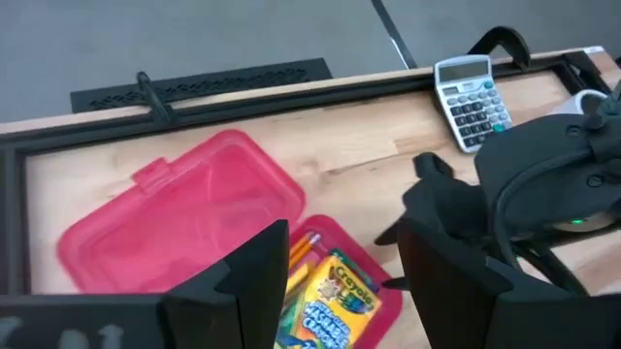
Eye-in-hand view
Input: To centre the black clamp bar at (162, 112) by extending the frame, which side should I extend, right or left?
Output: Left
Input: If a curtain were drawn across the photo starting from the right edge, would the black clamp bar be hidden before the centre is?
Output: No
